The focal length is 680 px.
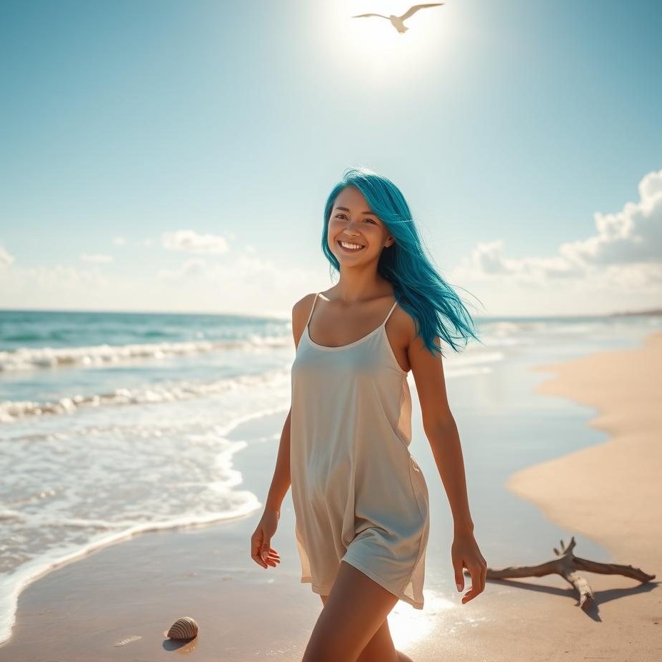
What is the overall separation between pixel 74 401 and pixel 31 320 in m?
52.6

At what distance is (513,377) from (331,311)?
1485 cm

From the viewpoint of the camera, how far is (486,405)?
11742 mm

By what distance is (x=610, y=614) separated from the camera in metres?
3.85

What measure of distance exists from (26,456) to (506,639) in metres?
6.51

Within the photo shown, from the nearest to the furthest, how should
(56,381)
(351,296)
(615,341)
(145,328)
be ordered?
(351,296), (56,381), (615,341), (145,328)

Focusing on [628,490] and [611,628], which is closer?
[611,628]

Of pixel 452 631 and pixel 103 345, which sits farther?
pixel 103 345

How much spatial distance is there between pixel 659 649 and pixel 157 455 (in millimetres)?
6144

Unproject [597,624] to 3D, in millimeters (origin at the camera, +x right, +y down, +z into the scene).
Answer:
(1457, 1606, 3738)

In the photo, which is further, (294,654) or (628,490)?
(628,490)

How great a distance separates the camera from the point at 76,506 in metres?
6.16

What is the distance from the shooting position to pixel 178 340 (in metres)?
42.8

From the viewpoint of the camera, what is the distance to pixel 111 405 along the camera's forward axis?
12672mm

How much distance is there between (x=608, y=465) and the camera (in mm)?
7249

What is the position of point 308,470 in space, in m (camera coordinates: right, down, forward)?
(-0.08, 0.52, 2.52)

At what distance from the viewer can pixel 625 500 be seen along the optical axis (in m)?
5.96

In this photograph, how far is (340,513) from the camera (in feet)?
8.06

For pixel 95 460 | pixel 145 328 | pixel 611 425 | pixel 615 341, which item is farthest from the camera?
pixel 145 328

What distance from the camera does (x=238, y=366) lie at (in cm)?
2157

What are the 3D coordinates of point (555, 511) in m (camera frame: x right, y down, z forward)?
(1.90, 1.53, 5.77)

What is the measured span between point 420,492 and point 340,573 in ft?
1.33

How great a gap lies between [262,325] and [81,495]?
66148mm
